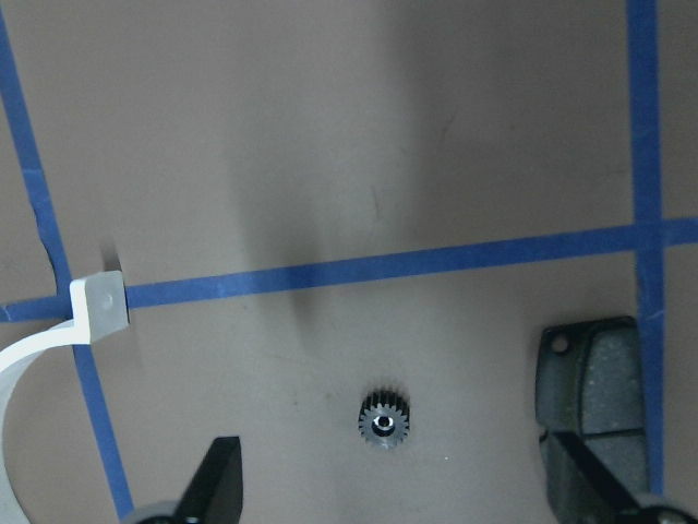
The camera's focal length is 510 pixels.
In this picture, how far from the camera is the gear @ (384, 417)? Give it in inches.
8.5 in
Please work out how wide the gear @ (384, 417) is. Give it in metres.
0.021 m
